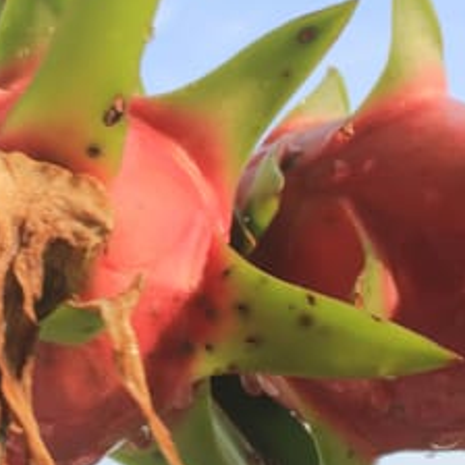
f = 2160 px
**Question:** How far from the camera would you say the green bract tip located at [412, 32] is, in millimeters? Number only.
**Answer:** 571

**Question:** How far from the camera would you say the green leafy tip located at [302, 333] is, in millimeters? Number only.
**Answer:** 483

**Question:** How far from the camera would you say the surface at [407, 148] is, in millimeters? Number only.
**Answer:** 540

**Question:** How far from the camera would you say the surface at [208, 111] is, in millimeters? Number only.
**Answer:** 509

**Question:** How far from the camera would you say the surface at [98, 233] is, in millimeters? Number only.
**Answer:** 466

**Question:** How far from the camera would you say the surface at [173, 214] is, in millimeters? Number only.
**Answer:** 488

